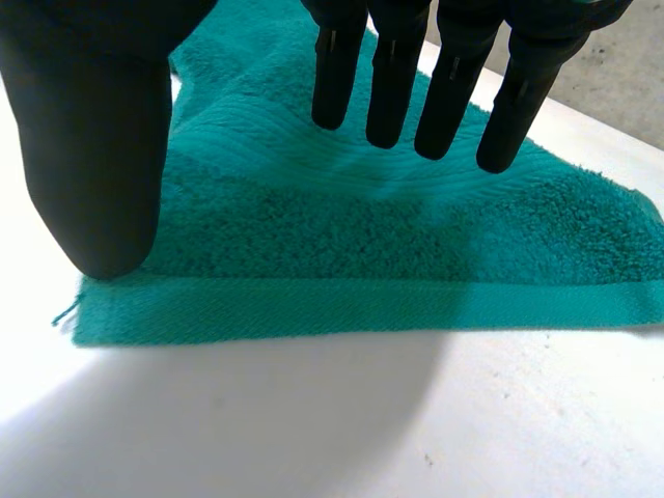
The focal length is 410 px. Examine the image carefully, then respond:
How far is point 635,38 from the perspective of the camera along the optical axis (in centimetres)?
52.7

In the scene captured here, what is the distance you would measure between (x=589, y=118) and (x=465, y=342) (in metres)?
0.575

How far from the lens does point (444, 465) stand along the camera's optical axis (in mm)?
106

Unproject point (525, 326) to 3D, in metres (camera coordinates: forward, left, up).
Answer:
(0.151, -0.073, -0.030)

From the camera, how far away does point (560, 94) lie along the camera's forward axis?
59.4cm

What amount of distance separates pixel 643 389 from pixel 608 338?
0.021 m

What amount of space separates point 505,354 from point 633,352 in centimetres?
6.0

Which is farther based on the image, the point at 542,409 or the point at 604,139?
the point at 604,139

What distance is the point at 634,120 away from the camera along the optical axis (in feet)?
1.836

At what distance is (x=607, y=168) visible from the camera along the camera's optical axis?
0.361 metres

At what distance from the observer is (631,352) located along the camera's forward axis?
0.156 metres

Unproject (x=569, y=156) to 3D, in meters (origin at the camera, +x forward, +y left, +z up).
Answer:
(0.351, -0.208, 0.077)

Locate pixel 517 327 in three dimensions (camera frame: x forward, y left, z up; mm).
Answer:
(150, -70, -30)

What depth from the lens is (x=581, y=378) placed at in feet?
0.459

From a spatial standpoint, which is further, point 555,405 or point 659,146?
point 659,146

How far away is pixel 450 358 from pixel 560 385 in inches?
1.54

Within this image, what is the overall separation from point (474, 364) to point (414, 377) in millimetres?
23

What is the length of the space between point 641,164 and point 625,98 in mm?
192

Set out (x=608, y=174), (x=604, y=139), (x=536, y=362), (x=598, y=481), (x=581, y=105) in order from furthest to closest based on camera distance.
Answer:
(x=581, y=105)
(x=604, y=139)
(x=608, y=174)
(x=536, y=362)
(x=598, y=481)

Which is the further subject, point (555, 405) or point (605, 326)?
point (605, 326)

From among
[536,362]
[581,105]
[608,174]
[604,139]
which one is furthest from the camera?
[581,105]

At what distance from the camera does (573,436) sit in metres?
0.122

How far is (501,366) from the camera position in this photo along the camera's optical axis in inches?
5.29
